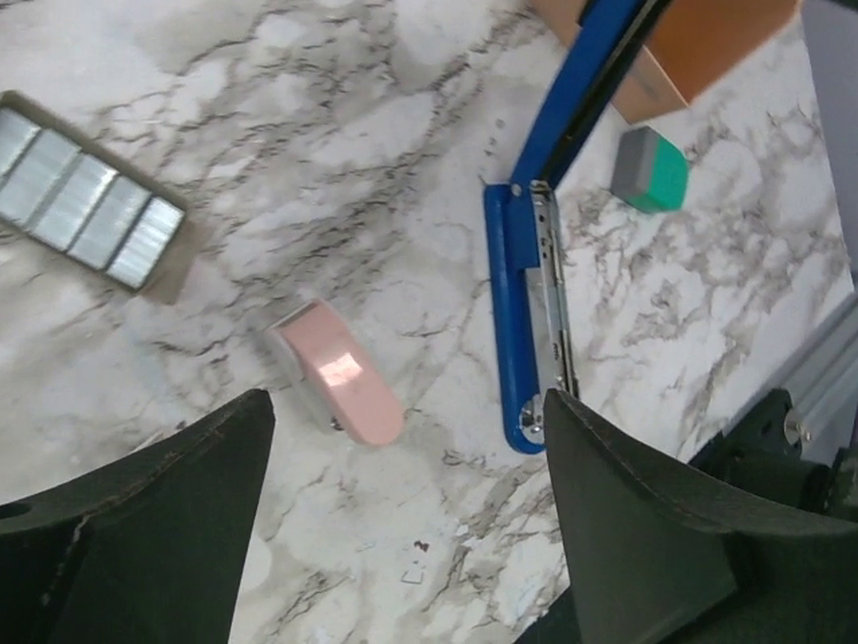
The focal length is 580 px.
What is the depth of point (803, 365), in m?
0.517
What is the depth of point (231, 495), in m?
0.115
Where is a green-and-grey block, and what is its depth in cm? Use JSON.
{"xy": [652, 168], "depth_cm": 36.1}
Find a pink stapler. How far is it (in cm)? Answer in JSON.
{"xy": [323, 356], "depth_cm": 23.4}
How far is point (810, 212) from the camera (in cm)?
51.9
